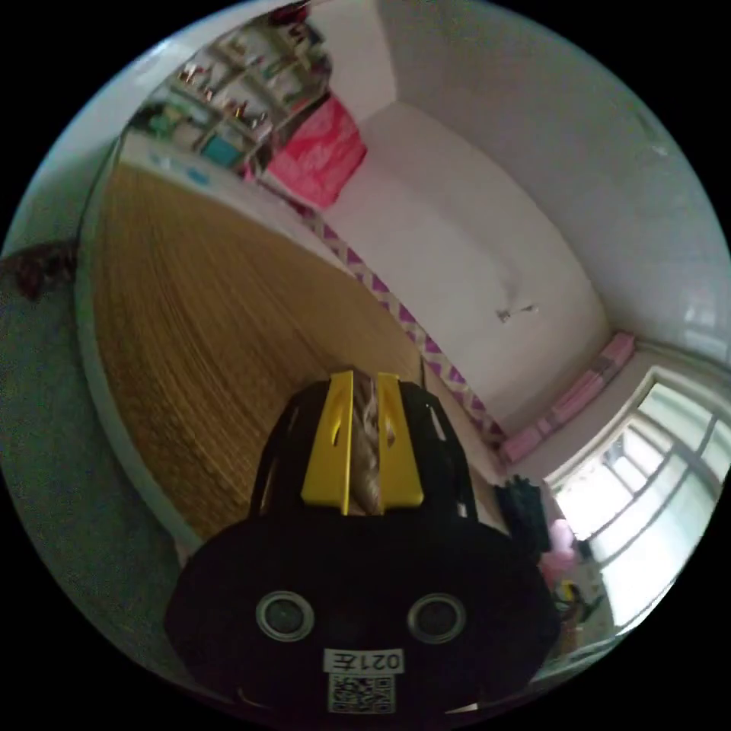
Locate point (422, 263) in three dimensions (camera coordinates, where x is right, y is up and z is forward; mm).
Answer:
(606, 1258, 2286)

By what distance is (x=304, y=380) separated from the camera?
51.3 cm

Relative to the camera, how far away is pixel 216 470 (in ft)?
0.77

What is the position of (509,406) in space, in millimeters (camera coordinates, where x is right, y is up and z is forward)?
(1835, -460, 2508)

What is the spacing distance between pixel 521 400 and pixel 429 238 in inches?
91.98

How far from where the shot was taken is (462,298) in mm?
2308

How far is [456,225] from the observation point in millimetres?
2028

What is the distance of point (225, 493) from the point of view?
0.743 ft

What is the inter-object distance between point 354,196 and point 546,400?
142.78 inches

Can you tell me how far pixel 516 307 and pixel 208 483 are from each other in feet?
9.56

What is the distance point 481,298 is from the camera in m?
2.25

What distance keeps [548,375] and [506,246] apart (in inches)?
66.94

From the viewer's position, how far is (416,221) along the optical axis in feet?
6.95

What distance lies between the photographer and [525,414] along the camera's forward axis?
2.47 metres

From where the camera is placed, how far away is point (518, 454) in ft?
7.36

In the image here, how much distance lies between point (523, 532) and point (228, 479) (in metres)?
1.32

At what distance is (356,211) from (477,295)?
1769 millimetres

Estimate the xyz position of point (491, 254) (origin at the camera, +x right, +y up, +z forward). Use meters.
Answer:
(1.397, 1.360, 2.053)
